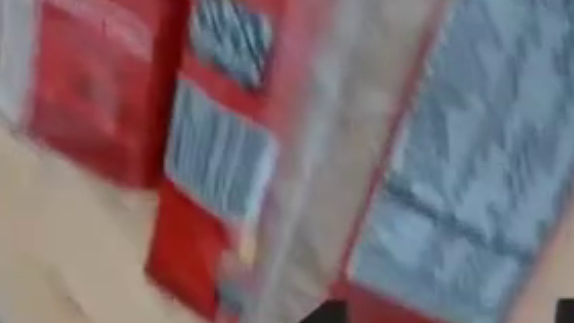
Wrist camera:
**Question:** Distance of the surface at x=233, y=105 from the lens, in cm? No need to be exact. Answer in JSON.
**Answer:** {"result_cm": 17}

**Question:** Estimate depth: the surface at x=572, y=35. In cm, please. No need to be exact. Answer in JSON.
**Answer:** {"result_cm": 12}

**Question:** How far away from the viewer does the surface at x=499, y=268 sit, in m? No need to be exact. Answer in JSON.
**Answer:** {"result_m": 0.14}

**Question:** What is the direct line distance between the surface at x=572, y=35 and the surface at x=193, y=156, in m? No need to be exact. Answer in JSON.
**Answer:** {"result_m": 0.10}

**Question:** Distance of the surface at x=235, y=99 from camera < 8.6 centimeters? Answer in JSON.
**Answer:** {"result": false}

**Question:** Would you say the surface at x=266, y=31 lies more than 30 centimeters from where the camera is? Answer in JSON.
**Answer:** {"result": false}

